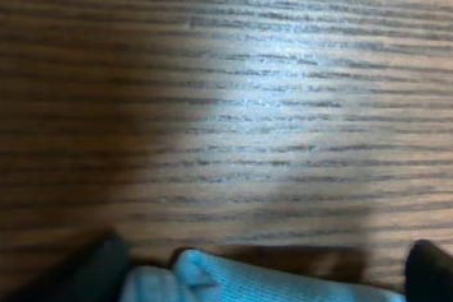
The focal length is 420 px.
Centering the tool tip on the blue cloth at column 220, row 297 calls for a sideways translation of 0.01 m left.
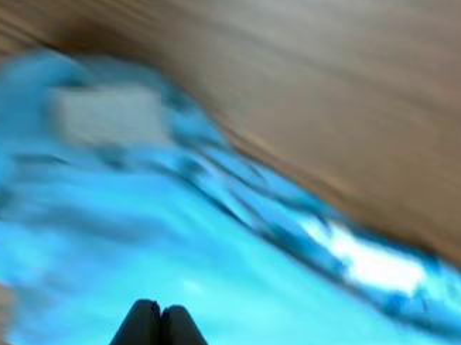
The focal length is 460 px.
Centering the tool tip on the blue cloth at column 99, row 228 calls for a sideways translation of 0.04 m left.
